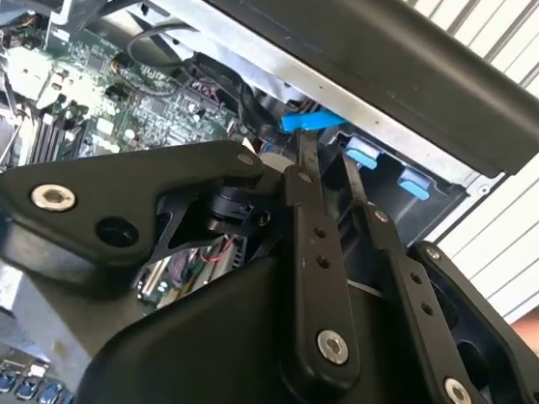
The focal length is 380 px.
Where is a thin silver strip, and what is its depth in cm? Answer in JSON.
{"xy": [411, 144], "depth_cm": 16.7}
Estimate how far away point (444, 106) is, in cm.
15.7
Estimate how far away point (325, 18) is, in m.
0.143
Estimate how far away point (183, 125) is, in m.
0.337
